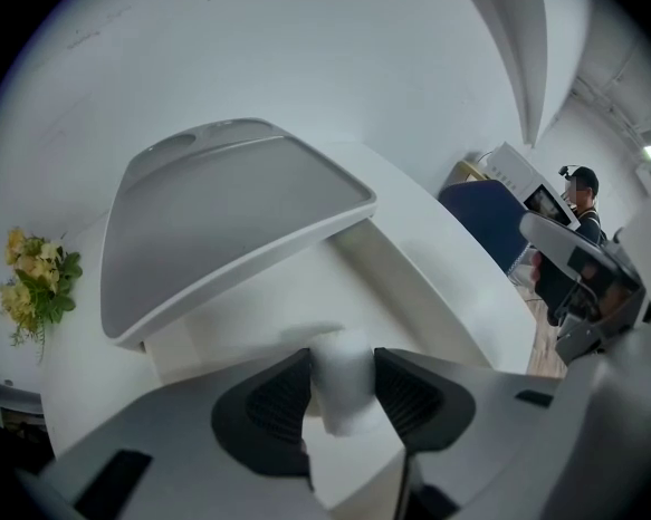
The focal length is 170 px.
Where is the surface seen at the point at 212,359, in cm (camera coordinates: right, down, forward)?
(-8.6, 7.3, 10.2)

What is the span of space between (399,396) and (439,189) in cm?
129.9

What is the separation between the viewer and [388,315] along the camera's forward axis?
5.74 inches

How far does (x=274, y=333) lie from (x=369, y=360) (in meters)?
0.075

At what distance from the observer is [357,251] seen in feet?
0.533

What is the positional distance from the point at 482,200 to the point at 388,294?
696mm

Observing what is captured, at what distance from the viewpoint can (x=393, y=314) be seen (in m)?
0.147

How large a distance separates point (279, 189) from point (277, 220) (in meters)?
0.033

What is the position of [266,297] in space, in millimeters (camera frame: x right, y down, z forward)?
(-50, 31, 137)

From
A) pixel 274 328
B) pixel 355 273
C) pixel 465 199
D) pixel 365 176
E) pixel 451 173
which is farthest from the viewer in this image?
pixel 451 173

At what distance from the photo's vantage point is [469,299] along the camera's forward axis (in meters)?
0.183

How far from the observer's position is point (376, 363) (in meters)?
0.086

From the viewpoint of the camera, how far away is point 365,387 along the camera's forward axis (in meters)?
0.082

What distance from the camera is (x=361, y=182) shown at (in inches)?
5.21

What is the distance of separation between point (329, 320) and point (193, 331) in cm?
11.2

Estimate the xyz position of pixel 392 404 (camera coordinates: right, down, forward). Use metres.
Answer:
(0.034, 0.075, 0.066)

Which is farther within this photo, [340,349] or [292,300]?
[292,300]

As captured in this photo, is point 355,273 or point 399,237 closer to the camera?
point 355,273

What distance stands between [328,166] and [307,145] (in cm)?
4.7

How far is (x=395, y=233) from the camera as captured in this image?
228 mm

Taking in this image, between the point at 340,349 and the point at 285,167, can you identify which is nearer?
the point at 340,349

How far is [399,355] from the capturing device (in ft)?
0.251

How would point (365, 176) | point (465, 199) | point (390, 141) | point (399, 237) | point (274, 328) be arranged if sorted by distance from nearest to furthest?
point (274, 328) < point (399, 237) < point (365, 176) < point (390, 141) < point (465, 199)
